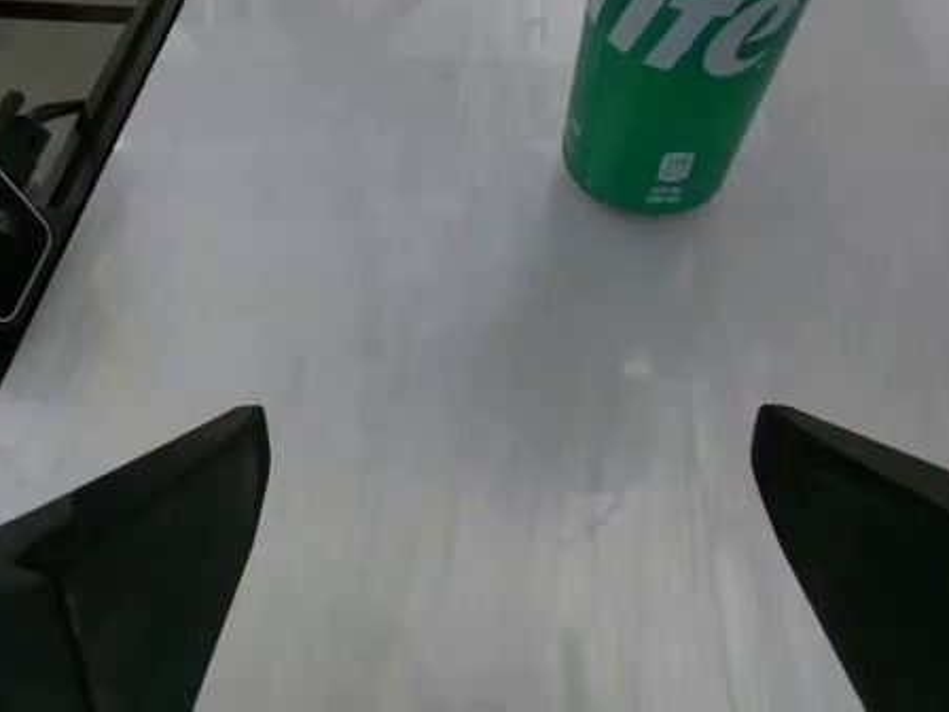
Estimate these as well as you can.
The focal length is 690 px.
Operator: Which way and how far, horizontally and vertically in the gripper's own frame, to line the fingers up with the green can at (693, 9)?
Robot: right: 5.6 centimetres / up: 7.2 centimetres
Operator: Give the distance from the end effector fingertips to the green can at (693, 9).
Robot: 14.5 centimetres
